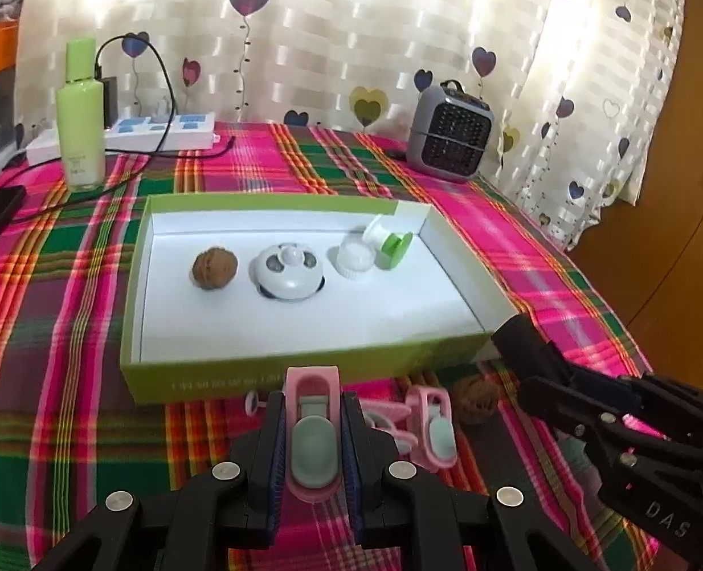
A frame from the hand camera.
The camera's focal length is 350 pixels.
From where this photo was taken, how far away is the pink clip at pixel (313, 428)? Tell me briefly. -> Depth: 0.103 meters.
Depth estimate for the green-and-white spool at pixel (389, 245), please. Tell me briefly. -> Somewhere near 0.266 meters.
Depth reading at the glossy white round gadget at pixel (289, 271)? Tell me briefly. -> Close to 0.217 meters.
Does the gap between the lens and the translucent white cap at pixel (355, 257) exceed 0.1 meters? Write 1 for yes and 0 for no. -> 1
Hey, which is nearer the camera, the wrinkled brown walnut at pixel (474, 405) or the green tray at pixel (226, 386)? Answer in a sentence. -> That's the green tray.
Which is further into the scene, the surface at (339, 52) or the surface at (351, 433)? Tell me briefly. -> The surface at (339, 52).
